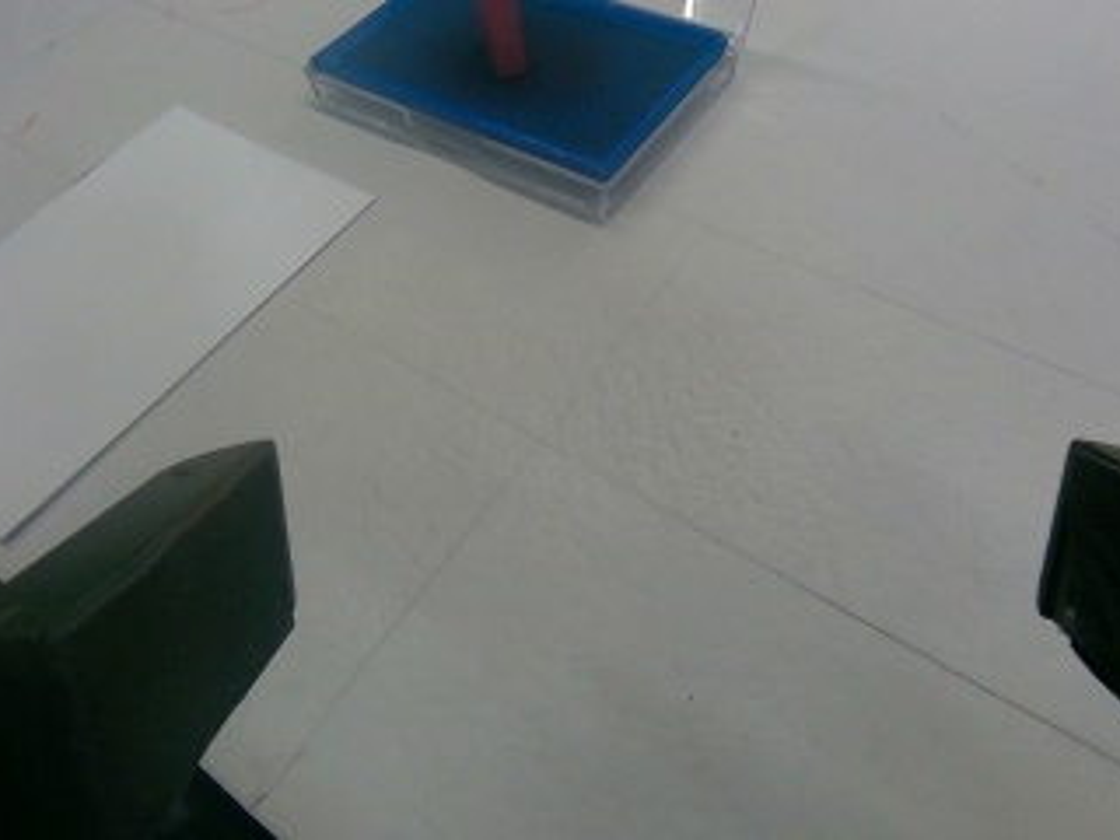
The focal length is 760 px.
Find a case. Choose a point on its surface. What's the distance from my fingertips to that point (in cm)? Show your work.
Where the fingertips would meet: pixel (653, 463), depth ≈ 11.2 cm
Case: pixel (589, 85), depth ≈ 26.2 cm
Forward = object depth - fingertip depth = 26.2 - 11.2 = 15.0 cm
Right of the fingertips ≈ -1.0 cm
Down from the fingertips ≈ -12.2 cm
Distance = sqrt(forward^2 + right^2 + down^2) = sqrt(15.0^2 + (-1.0)^2 + (-12.2)^2) = 19.4 cm
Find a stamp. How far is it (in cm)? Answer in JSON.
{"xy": [498, 40], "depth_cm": 25.8}
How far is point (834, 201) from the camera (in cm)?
24.5
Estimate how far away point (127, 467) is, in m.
0.211
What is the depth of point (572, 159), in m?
0.242
